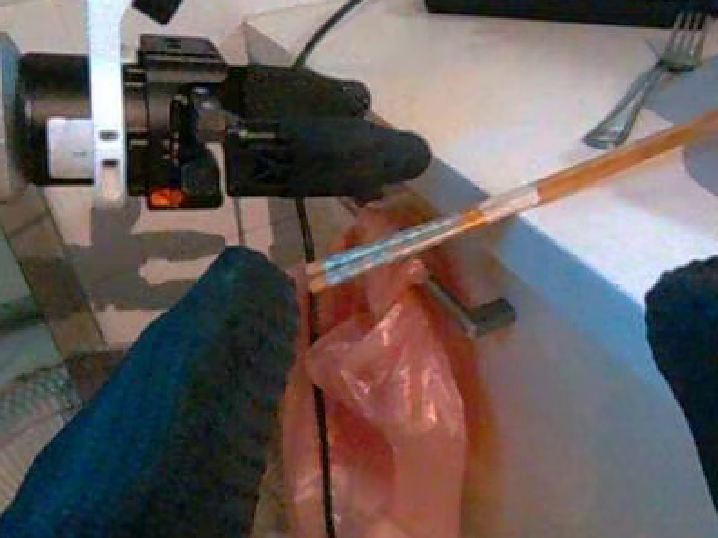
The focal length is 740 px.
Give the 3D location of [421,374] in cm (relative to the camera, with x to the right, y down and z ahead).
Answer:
(3.7, 6.2, 44.0)

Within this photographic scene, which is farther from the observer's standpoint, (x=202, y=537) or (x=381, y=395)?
(x=381, y=395)

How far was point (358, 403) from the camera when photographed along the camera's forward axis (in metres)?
0.452

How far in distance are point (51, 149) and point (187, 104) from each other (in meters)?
0.049

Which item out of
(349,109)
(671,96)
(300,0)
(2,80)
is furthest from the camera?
(300,0)

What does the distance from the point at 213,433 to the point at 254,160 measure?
0.670 feet

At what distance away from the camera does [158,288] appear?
2.716ft

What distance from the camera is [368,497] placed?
52.0cm

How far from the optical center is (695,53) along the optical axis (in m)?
0.465

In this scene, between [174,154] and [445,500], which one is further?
[445,500]

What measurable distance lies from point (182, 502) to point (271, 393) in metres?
0.028

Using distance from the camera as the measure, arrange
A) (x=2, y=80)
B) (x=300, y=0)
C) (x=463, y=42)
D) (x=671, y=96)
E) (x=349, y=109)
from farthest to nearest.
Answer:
1. (x=300, y=0)
2. (x=463, y=42)
3. (x=671, y=96)
4. (x=349, y=109)
5. (x=2, y=80)

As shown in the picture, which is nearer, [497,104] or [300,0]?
[497,104]

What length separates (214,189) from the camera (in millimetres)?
251

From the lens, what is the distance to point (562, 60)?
50.2cm

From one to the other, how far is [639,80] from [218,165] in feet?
1.021

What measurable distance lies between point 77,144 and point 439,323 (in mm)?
254

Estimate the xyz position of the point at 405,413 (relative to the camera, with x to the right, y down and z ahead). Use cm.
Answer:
(2.8, 8.6, 43.9)

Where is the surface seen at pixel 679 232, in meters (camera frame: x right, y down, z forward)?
(0.136, -0.016, 0.299)

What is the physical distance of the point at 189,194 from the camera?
251 millimetres

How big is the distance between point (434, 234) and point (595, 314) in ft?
0.258

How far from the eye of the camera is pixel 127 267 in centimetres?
80.4

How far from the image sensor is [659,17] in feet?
1.742
